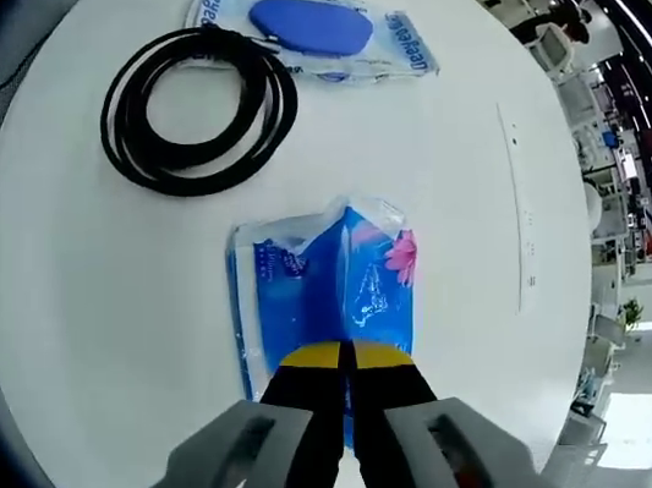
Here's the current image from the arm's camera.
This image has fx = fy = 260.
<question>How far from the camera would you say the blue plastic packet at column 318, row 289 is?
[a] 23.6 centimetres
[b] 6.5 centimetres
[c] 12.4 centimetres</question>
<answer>c</answer>
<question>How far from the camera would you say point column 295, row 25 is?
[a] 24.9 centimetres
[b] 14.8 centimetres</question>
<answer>b</answer>
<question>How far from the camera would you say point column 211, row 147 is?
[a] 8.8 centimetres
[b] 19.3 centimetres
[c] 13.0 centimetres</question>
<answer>c</answer>
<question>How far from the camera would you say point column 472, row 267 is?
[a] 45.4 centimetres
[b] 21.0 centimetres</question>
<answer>b</answer>
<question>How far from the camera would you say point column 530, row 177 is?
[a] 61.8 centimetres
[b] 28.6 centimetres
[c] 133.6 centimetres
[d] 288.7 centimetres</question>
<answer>b</answer>
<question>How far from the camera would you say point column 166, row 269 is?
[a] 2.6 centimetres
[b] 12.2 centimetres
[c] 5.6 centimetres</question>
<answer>b</answer>
